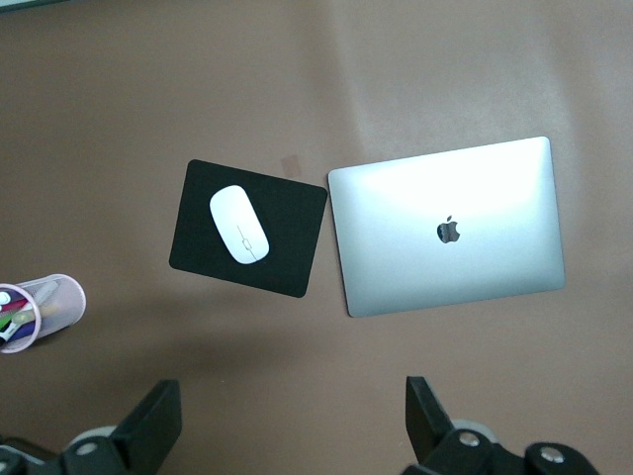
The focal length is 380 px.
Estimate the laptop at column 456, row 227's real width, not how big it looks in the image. 20.8 cm
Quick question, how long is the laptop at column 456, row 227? My estimate is 30.2 cm.
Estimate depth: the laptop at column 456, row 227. That's 52.7 cm.
